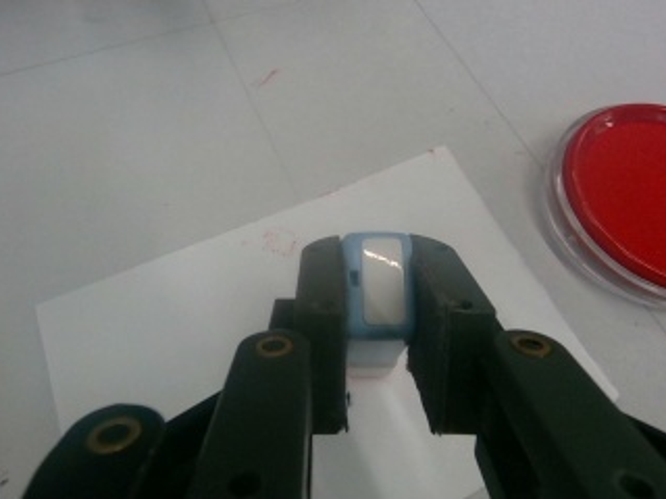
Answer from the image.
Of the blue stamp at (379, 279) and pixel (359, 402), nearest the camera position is the blue stamp at (379, 279).
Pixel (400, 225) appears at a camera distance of 0.159m.
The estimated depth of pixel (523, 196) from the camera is 0.168m.
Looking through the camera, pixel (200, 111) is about 0.176m away.
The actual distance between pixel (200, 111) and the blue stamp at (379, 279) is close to 0.121m.
